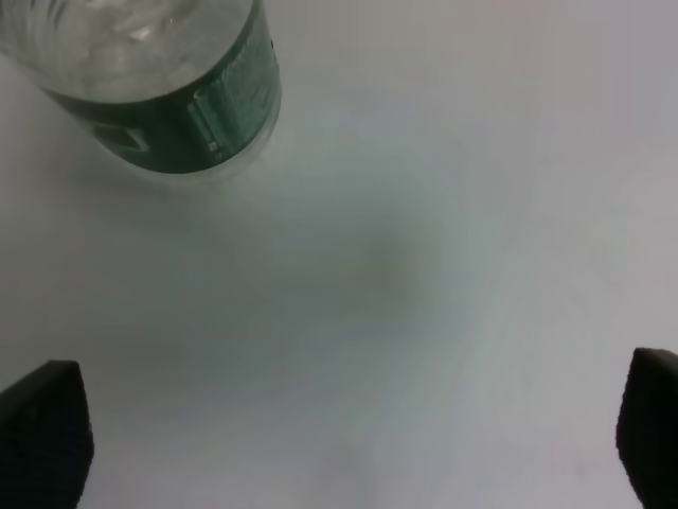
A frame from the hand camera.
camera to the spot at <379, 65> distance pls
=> 194 mm
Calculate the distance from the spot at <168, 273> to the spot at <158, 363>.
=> 25 mm
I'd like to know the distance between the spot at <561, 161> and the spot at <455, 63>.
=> 44 mm
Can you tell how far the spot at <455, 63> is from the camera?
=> 195 mm
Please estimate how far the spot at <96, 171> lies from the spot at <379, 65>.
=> 89 mm
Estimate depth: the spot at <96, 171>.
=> 185 mm
